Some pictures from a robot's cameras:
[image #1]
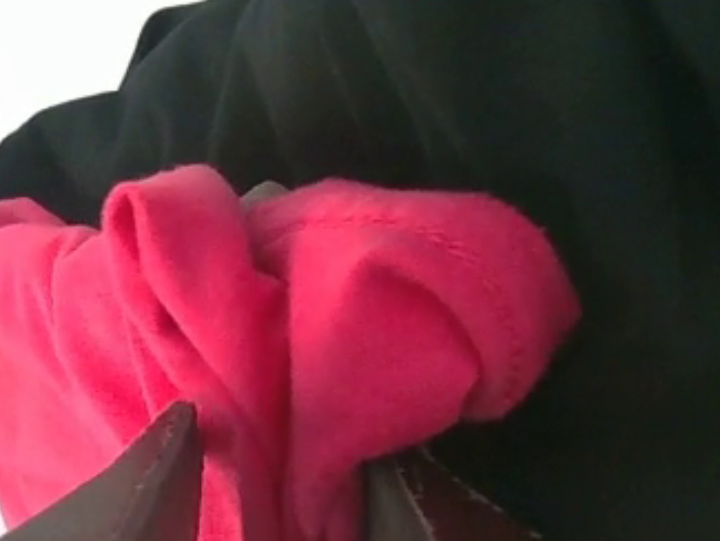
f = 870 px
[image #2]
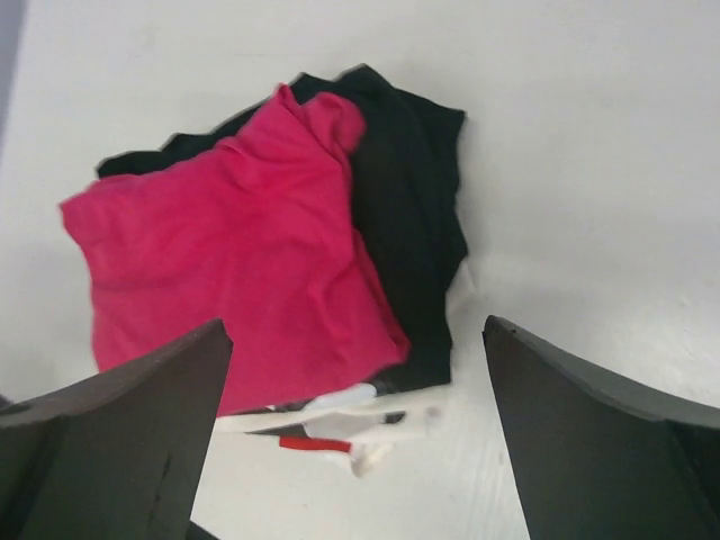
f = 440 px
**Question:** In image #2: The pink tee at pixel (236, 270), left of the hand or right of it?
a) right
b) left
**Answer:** b) left

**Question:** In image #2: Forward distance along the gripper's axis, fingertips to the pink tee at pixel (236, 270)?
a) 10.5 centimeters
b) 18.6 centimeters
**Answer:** a) 10.5 centimeters

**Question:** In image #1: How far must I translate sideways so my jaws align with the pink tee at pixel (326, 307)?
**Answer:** 0.7 centimeters right.

